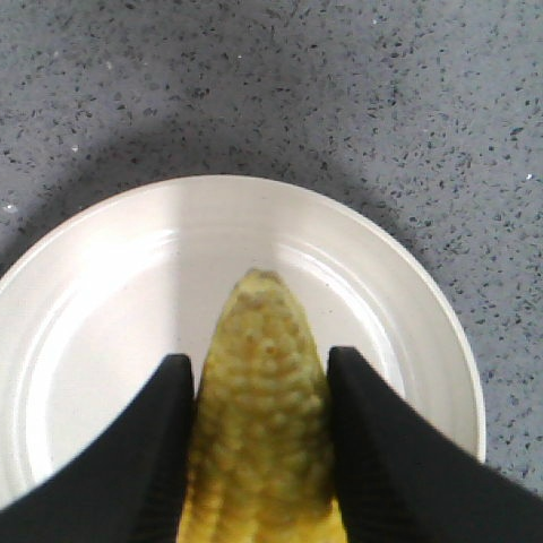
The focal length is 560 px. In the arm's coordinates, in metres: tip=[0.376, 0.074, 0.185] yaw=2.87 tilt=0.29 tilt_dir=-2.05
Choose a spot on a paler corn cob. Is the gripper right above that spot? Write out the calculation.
Paler corn cob: pixel (261, 420)
Going straight down, the gripper lands at: (261, 382)
Offset right in the image ~ -0.001 m
Offset up in the image ~ 0.002 m
Image right, in the arm's axes = (cos(yaw), sin(yaw)) = (cos(2.87), sin(2.87)) = (-0.963, 0.268)
Image up, in the arm's axes = (-sin(yaw), cos(yaw)) = (-0.268, -0.963)
Move = offset right * image right + offset up * image up = -0.001 * (-0.963, 0.268) + 0.002 * (-0.268, -0.963) = (0.000, -0.002) m
Goal = tip + move = (0.376, 0.074) + (0.000, -0.002) = (0.376, 0.072) m
Length of the move = sqrt(0.000**2 + (-0.002)**2) = 0.002 m
Lined up (within 0.02 m)? 0.002 < 0.02, so yes
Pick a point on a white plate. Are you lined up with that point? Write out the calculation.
White plate: pixel (68, 328)
Going straight down, the gripper lands at: (261, 382)
Offset right in the image ~ -0.066 m
Offset up in the image ~ -0.013 m (measured in the arm's xy plane; from this camera angle, the point appears above the landing spot)
Image right, in the arm's axes = (cos(yaw), sin(yaw)) = (cos(2.87), sin(2.87)) = (-0.963, 0.268)
Image up, in the arm's axes = (-sin(yaw), cos(yaw)) = (-0.268, -0.963)
Move = offset right * image right + offset up * image up = -0.066 * (-0.963, 0.268) + (-0.013) * (-0.268, -0.963) = (0.067, -0.005) m
Goal = tip + move = (0.376, 0.074) + (0.067, -0.005) = (0.443, 0.069) m
Length of the move = sqrt(0.067**2 + (-0.005)**2) = 0.067 m
Lined up (within 0.02 m)? 0.067 >= 0.02, so no
